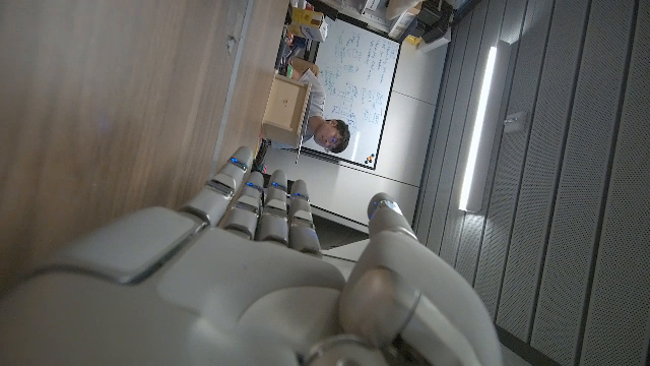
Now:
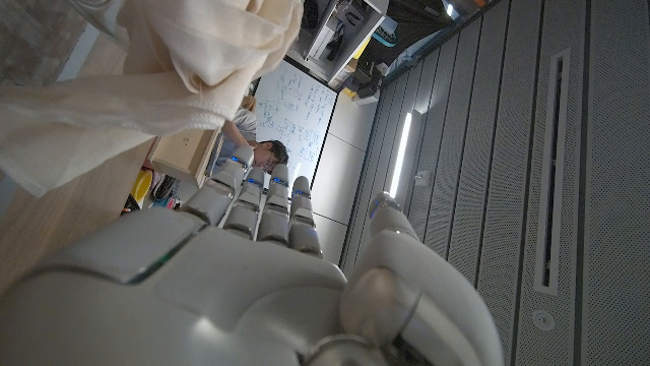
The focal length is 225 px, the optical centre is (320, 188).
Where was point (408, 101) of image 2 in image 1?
[491, 31]
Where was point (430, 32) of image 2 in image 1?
out of view
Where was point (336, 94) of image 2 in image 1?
[399, 44]
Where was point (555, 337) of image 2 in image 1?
out of view
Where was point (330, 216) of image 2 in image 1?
[399, 178]
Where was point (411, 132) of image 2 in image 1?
[497, 69]
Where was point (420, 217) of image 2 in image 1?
[513, 169]
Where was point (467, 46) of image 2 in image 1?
out of view
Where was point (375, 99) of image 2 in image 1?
[445, 40]
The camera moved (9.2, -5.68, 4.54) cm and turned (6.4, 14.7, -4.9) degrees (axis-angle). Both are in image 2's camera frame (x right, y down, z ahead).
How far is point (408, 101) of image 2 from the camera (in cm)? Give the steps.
In image 1: (491, 31)
Lens distortion: small, but non-square pixels can throw off triangulation
Depth ≈ 229.9 cm
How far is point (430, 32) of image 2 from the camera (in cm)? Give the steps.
In image 1: out of view, so can't triangulate
Depth ≈ 188.6 cm
